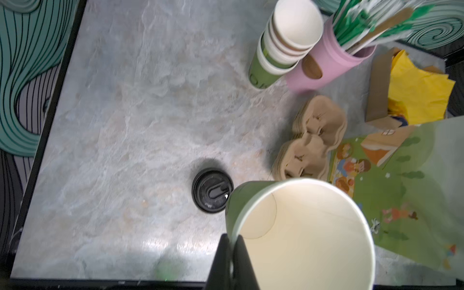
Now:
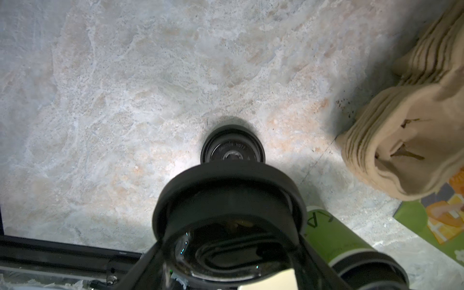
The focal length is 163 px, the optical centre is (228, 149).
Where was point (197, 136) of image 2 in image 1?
[187, 175]
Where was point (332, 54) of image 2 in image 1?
[259, 127]
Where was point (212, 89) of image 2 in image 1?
[197, 146]
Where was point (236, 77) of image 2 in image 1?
[210, 140]
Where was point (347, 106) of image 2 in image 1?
[273, 152]
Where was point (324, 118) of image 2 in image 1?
[262, 159]
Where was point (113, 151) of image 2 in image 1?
[128, 190]
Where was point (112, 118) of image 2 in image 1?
[131, 167]
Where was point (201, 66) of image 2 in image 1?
[190, 135]
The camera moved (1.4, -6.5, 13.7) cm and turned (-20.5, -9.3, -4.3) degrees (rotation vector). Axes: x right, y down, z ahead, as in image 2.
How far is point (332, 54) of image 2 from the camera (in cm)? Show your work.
In image 1: (259, 127)
Lens distortion: small, but non-square pixels can throw off triangulation
Depth by eye ≈ 21.4 cm
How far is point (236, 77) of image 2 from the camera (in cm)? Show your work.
In image 1: (210, 140)
Lens distortion: small, but non-square pixels can throw off triangulation
Depth by eye ≈ 21.6 cm
